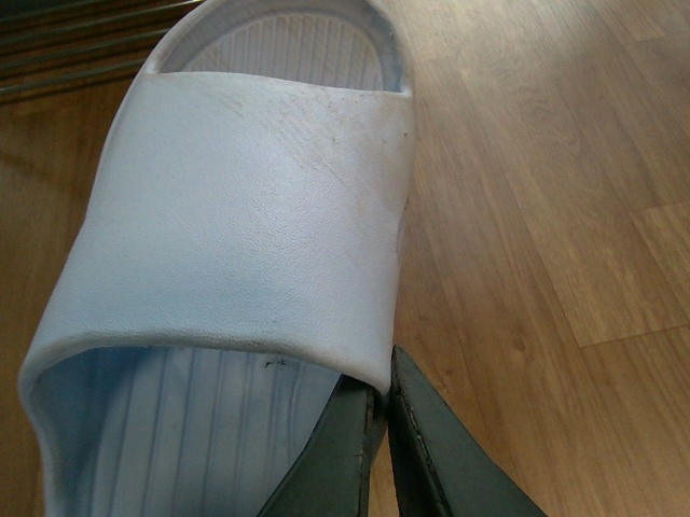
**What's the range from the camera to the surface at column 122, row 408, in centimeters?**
Its depth is about 11.2 cm.

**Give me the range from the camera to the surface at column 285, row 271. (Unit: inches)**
Estimated at 3.1 in.

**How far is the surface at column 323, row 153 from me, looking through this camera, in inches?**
3.7 in, roughly.

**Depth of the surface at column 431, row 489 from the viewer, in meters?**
0.063 m.

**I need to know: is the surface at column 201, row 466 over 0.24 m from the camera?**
Nope

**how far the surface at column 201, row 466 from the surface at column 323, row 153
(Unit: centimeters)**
Best guess: 8.9 cm.

